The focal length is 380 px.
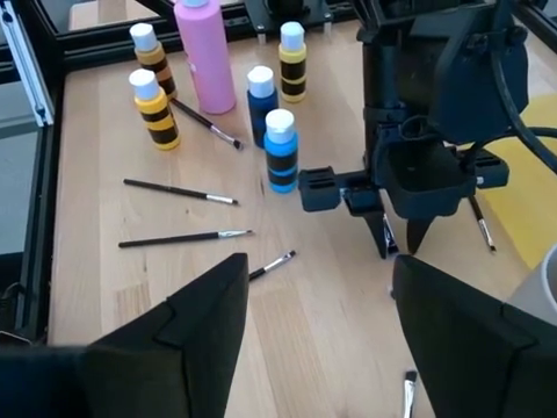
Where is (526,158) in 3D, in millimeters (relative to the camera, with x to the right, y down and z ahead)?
(299, -61, 442)

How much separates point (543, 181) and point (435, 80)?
0.300 m

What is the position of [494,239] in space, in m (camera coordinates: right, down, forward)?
(0.228, 0.032, 0.387)

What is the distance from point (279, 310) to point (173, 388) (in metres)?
0.313

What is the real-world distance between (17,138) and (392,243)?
182.0 cm

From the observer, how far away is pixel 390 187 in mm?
297

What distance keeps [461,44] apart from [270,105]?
0.236 metres

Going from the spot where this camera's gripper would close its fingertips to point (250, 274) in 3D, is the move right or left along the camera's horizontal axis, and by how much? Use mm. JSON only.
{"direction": "left", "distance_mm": 42}

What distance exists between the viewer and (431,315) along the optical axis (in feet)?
0.272

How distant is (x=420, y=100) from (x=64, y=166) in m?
0.424

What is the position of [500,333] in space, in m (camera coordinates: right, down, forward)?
(0.037, 0.021, 0.061)

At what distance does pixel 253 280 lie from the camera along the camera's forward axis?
0.376 metres

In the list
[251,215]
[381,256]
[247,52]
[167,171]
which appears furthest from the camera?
[247,52]

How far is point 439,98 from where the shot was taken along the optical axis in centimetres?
21.9

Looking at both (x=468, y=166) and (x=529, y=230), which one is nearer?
(x=468, y=166)

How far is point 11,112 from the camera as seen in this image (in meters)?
1.763

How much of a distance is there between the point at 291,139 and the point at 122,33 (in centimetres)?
39.4

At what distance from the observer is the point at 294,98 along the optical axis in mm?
504

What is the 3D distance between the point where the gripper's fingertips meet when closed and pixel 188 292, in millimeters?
44

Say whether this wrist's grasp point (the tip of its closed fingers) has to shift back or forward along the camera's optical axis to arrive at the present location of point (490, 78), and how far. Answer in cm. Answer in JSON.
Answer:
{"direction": "forward", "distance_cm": 10.7}

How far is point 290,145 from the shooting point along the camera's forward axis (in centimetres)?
37.3

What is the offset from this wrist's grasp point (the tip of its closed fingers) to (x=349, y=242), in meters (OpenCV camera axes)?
(0.061, 0.017, 0.286)

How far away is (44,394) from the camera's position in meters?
0.035

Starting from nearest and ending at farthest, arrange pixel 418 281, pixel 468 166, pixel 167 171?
pixel 418 281 < pixel 468 166 < pixel 167 171

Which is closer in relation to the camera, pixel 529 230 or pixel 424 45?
pixel 424 45

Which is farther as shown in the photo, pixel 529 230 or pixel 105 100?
pixel 105 100

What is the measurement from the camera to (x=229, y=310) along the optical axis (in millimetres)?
83
